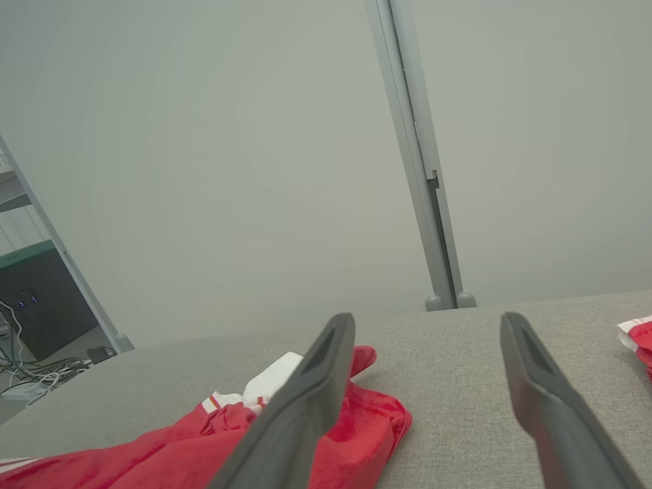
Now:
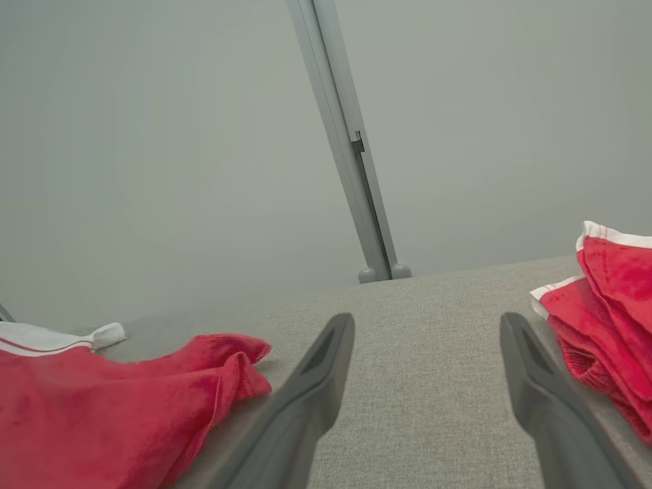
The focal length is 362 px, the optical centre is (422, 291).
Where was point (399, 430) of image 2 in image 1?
[500, 445]
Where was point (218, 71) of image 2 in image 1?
[314, 119]
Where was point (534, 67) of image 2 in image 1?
[605, 109]
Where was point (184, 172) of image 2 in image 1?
[277, 205]
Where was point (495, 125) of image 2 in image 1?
[564, 164]
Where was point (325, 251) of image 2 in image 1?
[395, 278]
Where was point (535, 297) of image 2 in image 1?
[623, 330]
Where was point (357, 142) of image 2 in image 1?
[433, 180]
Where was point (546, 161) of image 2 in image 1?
[616, 197]
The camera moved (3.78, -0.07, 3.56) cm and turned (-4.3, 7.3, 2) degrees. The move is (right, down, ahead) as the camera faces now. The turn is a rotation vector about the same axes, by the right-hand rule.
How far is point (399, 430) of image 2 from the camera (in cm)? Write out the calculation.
Same point in image 1: (500, 445)
Lens distortion: small
With the camera's turn undone = (500, 445) rotated by (4.3, -7.3, -2) degrees = (456, 409)
Shift in x = 456 − 399 = 57 px
Pixels from centre = 456 − 422 = 34 px
Depth = (focal length × move right − pixels from centre × move ahead) / shift = (362 × 3.78 − 34 × 3.56) / 57 = (1368.36 − 121.04) / 57 = 1247.32 / 57 = 21.9 cm
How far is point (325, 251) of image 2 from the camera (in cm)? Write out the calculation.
Same point in image 1: (395, 278)
Lens distortion: small
With the camera's turn undone = (395, 278) rotated by (4.3, -7.3, -2) degrees = (347, 252)
Shift in x = 347 − 325 = 22 px
Pixels from centre = 347 − 422 = -75 px
Depth = (focal length × move right − pixels from centre × move ahead) / shift = (362 × 3.78 − (-75) × 3.56) / 22 = (1368.36 − (-267)) / 22 = 1635.36 / 22 = 74.3 cm
